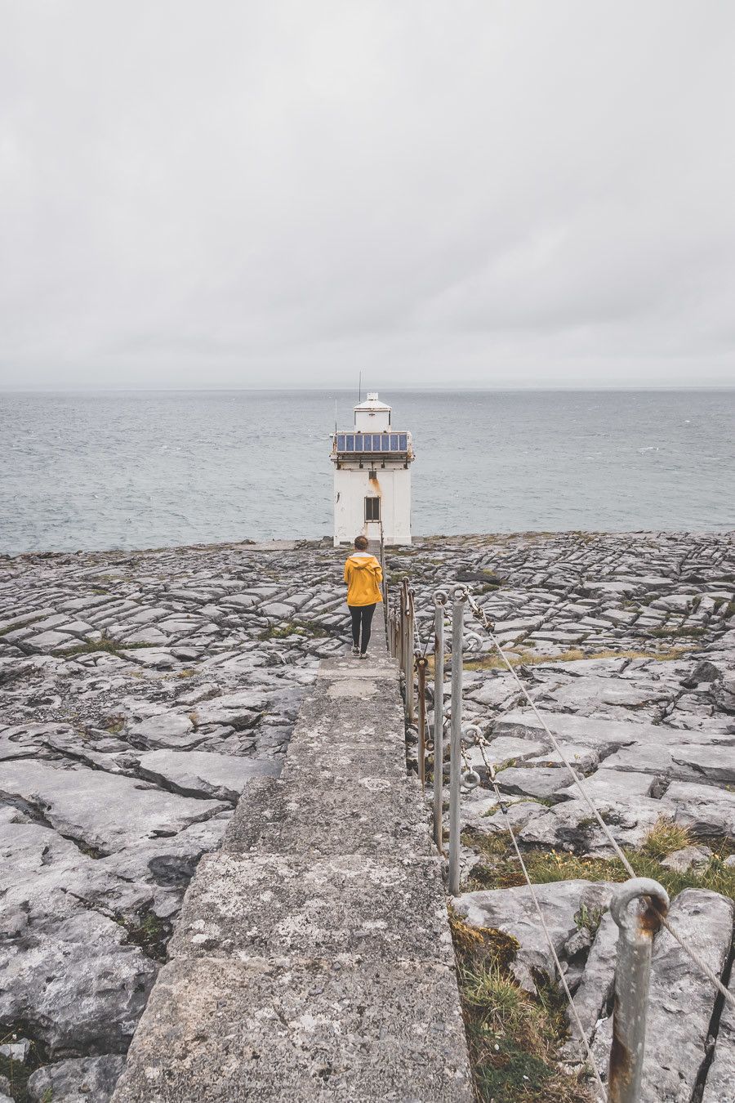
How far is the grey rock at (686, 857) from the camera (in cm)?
469.9
